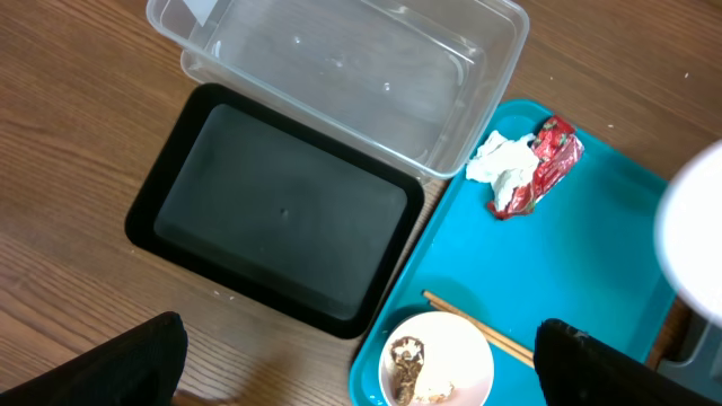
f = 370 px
- how far apart pixel (52, 374) and pixel (410, 34)
Answer in centimetres.
= 45.6
- Which has the lower depth value, pixel (553, 164) or pixel (52, 374)?
= pixel (52, 374)
- From this vantage point, how far off is pixel (31, 185) (centimetres)?
= 39.4
